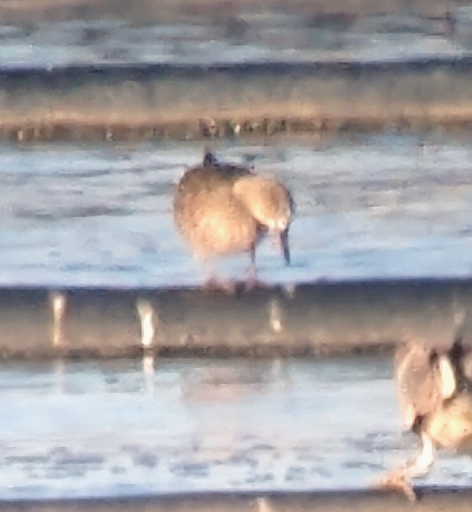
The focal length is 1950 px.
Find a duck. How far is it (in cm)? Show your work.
Position in the image: (231, 209)
Endpoints: (174, 197), (290, 223)
Apparent size = sqrt((290 - 174)^2 + (223 - 197)^2) = 119 px
Actual size: about 16.0 cm
Depth = focal length * actual size / apparent size = 1950 * 16.0 / 119 = 262.2 cm
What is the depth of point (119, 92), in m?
2.588
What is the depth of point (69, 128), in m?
2.601
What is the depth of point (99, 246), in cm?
262.7
